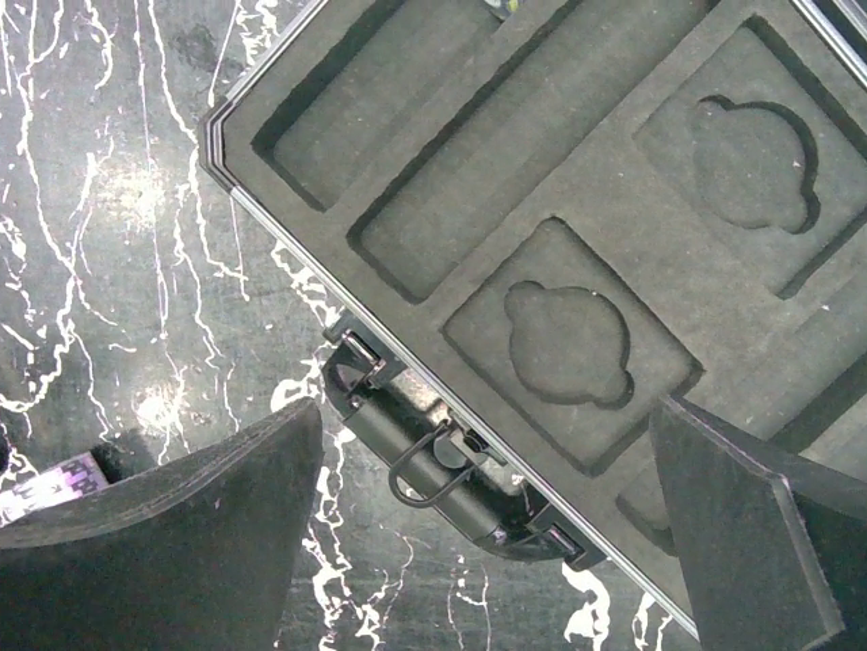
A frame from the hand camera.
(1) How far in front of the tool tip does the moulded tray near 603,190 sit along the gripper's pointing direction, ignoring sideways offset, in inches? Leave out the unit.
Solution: 4
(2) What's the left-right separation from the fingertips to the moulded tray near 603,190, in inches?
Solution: right: 2
